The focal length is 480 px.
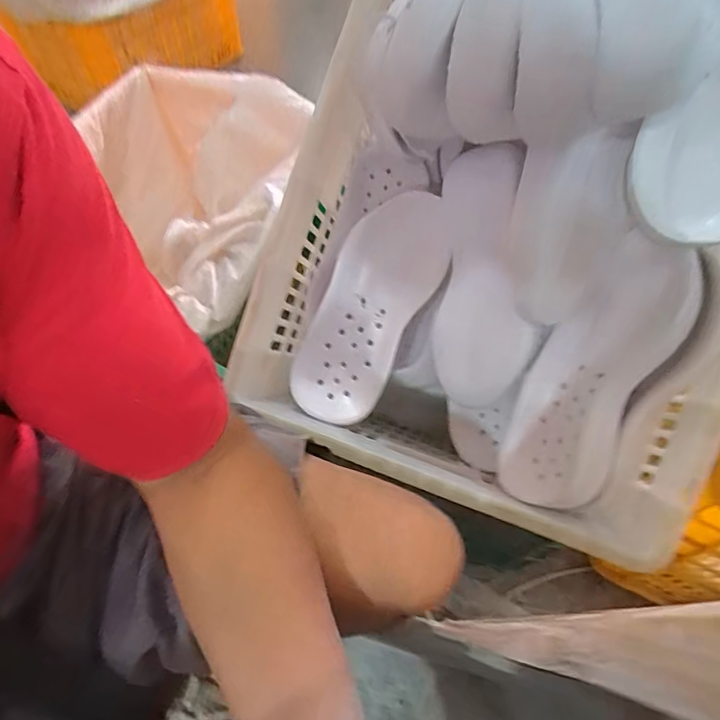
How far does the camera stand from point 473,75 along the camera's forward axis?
1.560 feet

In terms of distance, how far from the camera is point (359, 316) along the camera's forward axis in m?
0.589

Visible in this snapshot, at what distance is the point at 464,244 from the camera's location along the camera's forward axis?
58.2 centimetres

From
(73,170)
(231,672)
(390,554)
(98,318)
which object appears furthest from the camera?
(390,554)

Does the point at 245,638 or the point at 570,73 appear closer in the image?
the point at 245,638

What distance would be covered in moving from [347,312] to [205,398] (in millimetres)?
321

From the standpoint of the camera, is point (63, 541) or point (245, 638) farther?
point (63, 541)

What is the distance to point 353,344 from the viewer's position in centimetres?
59.4

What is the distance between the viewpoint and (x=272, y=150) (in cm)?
99.2

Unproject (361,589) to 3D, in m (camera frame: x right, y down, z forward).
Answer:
(0.001, 0.160, 0.338)

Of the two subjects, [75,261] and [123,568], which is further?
[123,568]

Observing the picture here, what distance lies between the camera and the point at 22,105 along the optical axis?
0.569 ft

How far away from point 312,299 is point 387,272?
111mm

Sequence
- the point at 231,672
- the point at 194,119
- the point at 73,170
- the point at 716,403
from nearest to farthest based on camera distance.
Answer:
1. the point at 73,170
2. the point at 231,672
3. the point at 716,403
4. the point at 194,119

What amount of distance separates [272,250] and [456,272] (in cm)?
21.8

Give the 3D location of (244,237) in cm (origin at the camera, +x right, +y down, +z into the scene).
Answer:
(-19.1, -20.2, 79.8)

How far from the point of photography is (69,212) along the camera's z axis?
19.6 centimetres

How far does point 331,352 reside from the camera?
1.944 feet

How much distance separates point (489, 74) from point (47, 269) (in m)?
0.425

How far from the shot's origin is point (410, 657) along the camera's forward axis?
51.3cm

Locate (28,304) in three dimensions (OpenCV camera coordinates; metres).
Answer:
(-0.131, -0.022, 0.191)

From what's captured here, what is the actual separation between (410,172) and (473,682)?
594 millimetres

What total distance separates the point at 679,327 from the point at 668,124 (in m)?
0.186
